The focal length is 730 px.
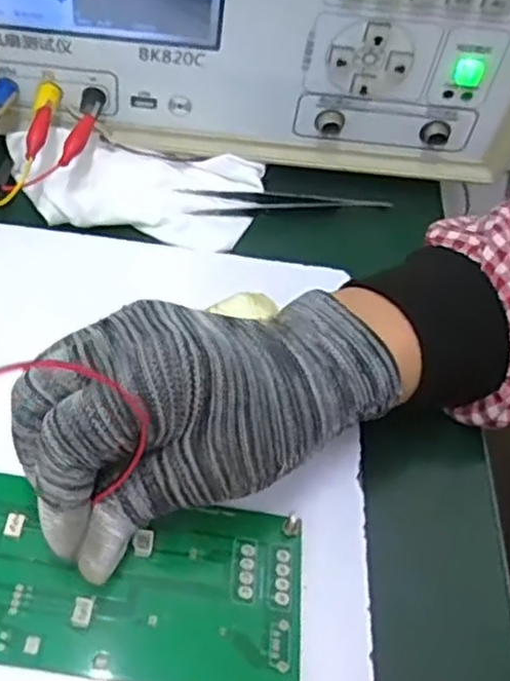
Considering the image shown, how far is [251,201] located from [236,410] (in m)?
0.19

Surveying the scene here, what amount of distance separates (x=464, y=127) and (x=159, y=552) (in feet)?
0.92

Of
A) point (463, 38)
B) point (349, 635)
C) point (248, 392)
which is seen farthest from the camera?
point (463, 38)

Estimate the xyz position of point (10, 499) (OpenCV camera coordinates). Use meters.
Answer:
(-0.095, 0.061, 0.283)

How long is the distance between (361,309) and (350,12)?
15.5cm

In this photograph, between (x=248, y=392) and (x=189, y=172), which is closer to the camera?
(x=248, y=392)

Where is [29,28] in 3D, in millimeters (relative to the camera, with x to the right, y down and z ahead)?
(-119, -164, 359)

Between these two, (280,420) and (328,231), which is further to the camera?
(328,231)

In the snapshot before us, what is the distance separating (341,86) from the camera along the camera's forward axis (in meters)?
0.39

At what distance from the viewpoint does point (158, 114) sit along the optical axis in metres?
0.40

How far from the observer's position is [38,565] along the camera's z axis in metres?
0.27

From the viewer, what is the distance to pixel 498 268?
12.48 inches

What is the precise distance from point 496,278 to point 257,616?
0.17m

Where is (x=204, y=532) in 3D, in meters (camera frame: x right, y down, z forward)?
(-0.020, 0.072, 0.290)

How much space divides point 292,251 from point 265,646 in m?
0.20

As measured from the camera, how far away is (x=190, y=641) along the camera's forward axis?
268 millimetres

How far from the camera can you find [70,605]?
0.874 feet

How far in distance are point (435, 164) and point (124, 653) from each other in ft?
0.99

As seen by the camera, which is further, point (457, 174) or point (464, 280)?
point (457, 174)

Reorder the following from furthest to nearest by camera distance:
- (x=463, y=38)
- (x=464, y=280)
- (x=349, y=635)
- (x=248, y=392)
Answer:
1. (x=463, y=38)
2. (x=464, y=280)
3. (x=349, y=635)
4. (x=248, y=392)

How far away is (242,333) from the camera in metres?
0.26

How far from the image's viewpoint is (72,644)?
261mm

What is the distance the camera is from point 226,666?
0.27 meters
